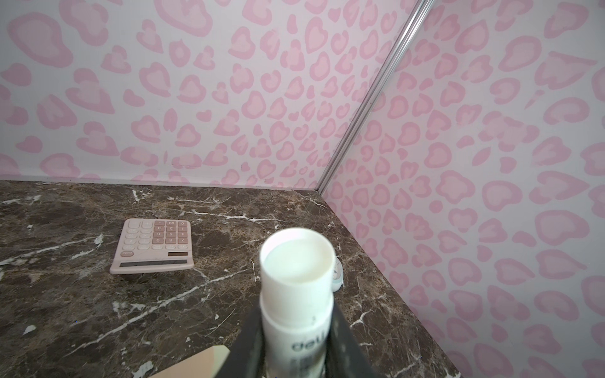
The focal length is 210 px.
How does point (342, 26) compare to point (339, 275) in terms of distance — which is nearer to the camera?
point (339, 275)

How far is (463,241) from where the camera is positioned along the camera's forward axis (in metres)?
0.569

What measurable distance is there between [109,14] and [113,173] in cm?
31.0

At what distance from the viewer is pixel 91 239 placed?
0.382 meters

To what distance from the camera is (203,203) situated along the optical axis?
0.566 meters

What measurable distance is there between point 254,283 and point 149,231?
0.231 meters

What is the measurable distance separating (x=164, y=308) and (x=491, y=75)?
86.2 cm

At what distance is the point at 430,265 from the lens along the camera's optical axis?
625 mm

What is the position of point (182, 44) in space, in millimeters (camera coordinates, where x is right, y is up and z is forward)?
(-232, 280, 441)

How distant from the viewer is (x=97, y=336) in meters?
0.291

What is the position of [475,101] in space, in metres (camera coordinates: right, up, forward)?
(0.478, 0.213, 0.556)

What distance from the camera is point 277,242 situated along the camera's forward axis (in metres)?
0.067

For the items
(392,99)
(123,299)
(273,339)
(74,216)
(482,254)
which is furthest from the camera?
(392,99)

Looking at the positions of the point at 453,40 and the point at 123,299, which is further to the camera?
the point at 453,40

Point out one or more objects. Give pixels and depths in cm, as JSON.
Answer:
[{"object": "calculator", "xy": [153, 245], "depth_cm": 39.8}]

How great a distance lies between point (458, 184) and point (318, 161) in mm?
459

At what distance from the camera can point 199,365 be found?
0.310 m

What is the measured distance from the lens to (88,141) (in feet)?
1.489
